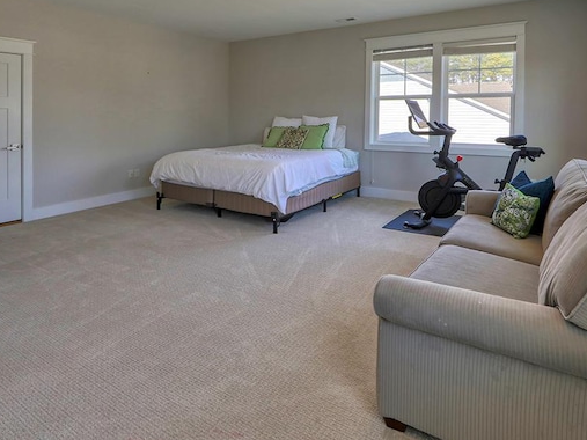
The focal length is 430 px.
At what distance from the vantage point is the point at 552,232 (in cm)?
226

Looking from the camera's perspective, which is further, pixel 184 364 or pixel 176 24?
pixel 176 24

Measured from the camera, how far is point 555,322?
1.24m

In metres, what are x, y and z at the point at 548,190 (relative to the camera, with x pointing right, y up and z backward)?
(1.66, 0.19, -2.72)

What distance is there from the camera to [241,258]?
3.63 m

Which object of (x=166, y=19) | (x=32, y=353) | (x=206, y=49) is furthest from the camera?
(x=206, y=49)

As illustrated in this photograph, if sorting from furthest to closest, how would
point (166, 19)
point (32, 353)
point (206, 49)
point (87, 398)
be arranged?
point (206, 49)
point (166, 19)
point (32, 353)
point (87, 398)

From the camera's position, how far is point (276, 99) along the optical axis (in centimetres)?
685

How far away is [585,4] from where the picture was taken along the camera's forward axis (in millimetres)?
4402

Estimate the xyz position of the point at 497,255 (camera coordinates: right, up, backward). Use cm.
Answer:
(113, -20, -235)

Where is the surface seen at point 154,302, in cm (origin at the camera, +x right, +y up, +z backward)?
(-87, -52, -280)

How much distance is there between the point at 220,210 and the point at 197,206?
1.88 ft

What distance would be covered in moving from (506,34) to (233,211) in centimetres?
378

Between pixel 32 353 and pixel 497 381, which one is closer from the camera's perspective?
pixel 497 381

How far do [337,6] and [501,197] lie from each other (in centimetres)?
318

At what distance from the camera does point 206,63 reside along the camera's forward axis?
691cm

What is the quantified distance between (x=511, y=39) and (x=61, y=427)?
543cm

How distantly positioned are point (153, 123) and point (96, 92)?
3.01 ft

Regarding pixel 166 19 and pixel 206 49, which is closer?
pixel 166 19

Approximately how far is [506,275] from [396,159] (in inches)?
160

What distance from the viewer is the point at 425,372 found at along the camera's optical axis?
4.83ft

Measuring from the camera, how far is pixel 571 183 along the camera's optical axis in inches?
98.0

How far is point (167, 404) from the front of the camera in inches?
71.4
